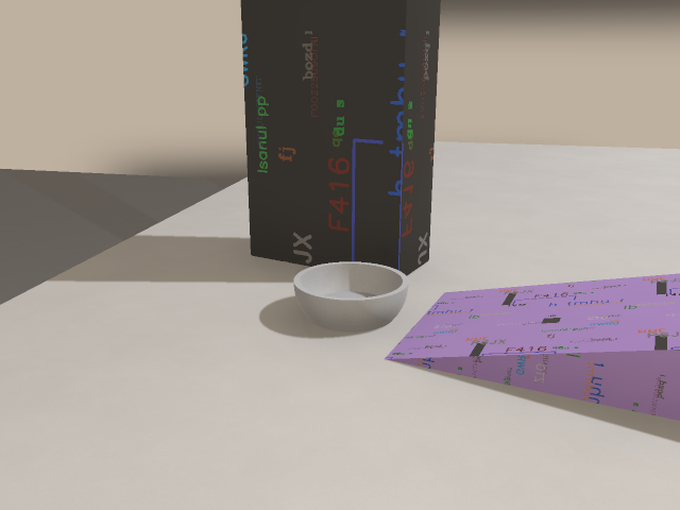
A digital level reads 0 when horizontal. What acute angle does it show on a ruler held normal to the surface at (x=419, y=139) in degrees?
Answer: around 0 deg
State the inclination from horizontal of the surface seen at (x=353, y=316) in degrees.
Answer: around 74 deg
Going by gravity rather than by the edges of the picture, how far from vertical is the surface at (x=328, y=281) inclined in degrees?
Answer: around 16 deg
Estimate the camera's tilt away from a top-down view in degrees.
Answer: around 73 deg
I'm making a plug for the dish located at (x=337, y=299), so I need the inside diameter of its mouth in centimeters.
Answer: around 5 cm
